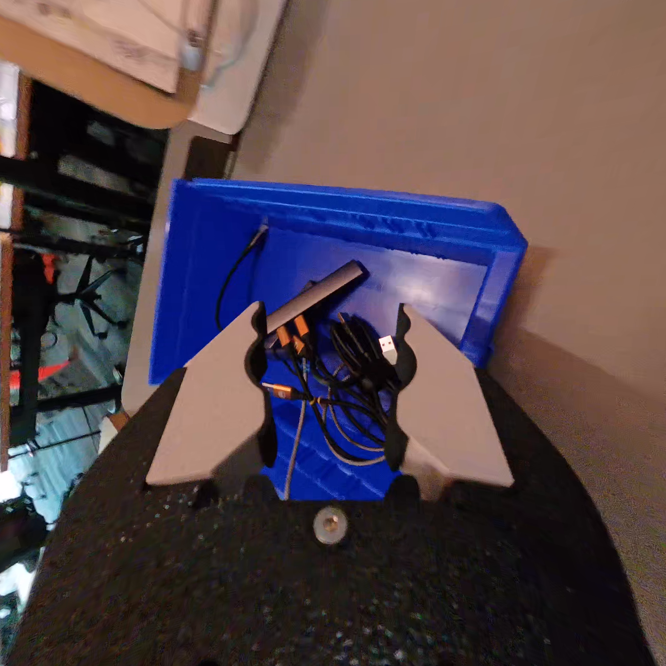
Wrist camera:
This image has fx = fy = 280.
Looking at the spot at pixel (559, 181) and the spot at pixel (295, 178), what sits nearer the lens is the spot at pixel (559, 181).
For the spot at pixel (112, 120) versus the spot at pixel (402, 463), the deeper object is the spot at pixel (112, 120).
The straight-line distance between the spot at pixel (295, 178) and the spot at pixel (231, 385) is 0.30 metres.
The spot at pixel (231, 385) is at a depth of 0.08 metres.
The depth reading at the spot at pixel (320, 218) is 0.23 metres.
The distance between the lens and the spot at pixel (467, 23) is 0.22 metres.
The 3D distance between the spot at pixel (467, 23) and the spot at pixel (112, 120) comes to 2.12 metres.
